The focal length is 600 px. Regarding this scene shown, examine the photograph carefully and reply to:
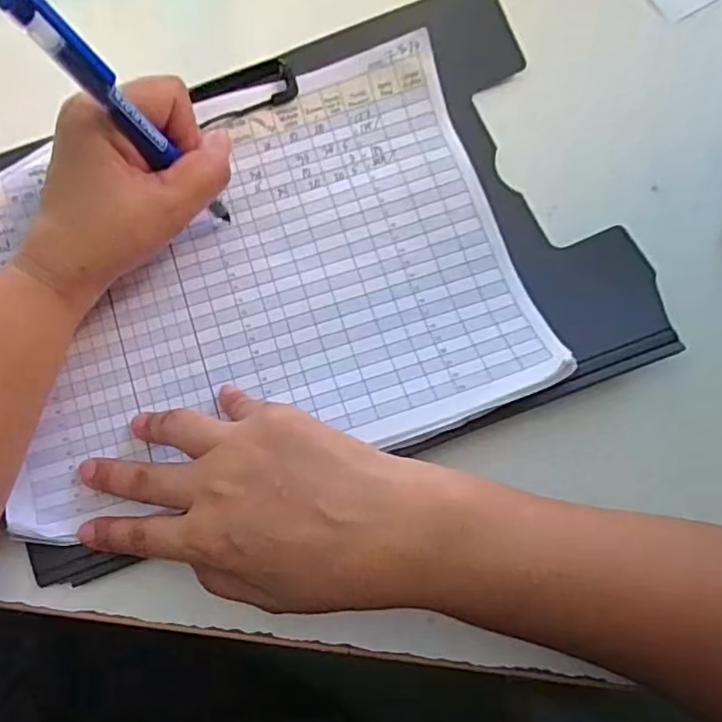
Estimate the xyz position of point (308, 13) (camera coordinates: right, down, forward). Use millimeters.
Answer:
(-37, -207, 387)

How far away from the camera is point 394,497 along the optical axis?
23.8 cm

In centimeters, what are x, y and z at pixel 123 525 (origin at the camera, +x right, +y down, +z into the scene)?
(-11.3, 7.9, 26.2)

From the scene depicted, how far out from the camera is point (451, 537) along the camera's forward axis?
0.766 ft

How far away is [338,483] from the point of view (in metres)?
0.24

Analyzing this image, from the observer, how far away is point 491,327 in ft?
1.07

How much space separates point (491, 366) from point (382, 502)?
0.353 feet

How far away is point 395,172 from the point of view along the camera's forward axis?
354 mm

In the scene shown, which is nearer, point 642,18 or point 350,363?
point 350,363

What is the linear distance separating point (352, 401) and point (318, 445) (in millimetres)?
65

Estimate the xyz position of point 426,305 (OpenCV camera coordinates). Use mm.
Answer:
(31, -27, 333)

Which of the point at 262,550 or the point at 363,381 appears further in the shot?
the point at 363,381

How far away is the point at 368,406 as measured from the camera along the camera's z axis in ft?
1.01

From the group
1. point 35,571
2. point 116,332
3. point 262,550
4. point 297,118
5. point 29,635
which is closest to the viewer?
point 262,550

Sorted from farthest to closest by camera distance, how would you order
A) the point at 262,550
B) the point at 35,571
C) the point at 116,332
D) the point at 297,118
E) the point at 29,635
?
the point at 29,635
the point at 297,118
the point at 116,332
the point at 35,571
the point at 262,550

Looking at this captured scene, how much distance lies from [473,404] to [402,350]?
46mm

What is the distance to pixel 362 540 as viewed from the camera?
0.23m

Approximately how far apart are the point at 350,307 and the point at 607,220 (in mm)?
143

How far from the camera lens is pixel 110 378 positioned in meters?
0.30

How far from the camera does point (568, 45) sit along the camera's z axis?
0.40 meters

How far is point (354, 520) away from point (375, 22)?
288 millimetres

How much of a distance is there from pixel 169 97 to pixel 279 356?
0.437ft
